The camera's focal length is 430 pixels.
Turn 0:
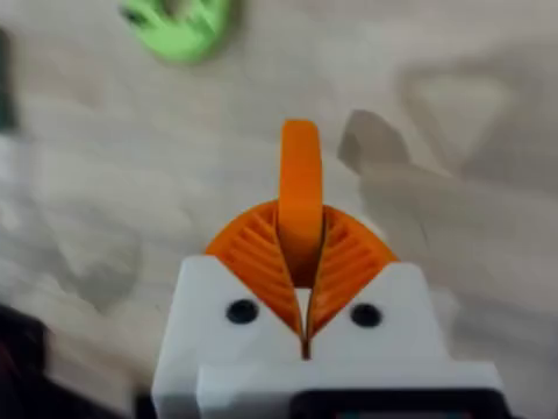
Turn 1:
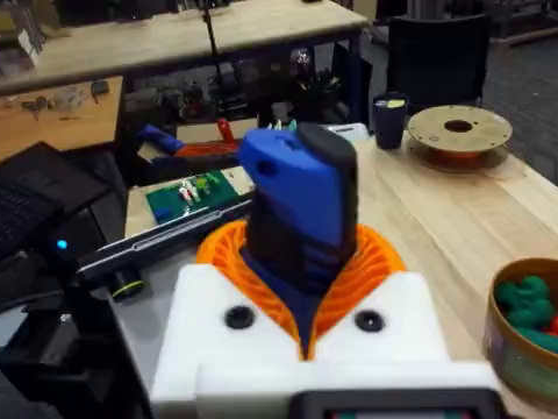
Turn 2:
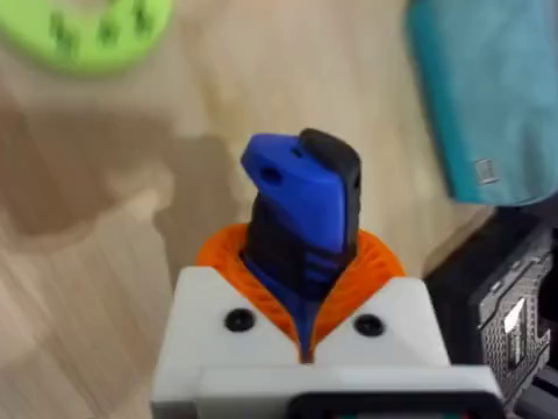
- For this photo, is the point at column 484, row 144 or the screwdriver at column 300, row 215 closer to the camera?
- the screwdriver at column 300, row 215
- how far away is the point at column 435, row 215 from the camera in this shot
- 441 millimetres
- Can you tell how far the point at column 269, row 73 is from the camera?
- 285 millimetres
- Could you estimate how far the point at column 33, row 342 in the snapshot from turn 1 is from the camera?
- 360 millimetres
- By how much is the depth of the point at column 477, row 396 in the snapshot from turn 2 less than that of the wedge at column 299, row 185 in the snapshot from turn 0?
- 82 millimetres
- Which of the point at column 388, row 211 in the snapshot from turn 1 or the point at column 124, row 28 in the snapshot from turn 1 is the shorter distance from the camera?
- the point at column 388, row 211 in the snapshot from turn 1
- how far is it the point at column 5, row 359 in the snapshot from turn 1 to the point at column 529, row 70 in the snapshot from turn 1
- 3874 millimetres
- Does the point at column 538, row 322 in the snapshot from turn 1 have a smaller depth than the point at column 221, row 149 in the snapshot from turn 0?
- no
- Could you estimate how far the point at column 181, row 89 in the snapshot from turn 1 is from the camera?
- 2553 millimetres
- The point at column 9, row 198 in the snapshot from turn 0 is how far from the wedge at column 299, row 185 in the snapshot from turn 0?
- 404 millimetres
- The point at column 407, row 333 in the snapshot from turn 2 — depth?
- 134 millimetres
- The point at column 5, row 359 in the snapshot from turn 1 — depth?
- 343 millimetres
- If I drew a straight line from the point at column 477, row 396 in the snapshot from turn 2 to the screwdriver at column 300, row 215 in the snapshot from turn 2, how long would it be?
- 84 millimetres
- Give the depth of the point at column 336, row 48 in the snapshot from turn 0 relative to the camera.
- 311 millimetres
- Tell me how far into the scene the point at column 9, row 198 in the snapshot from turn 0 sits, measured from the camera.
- 462 millimetres
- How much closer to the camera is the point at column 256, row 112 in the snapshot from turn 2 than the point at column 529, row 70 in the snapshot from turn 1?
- 3001 millimetres
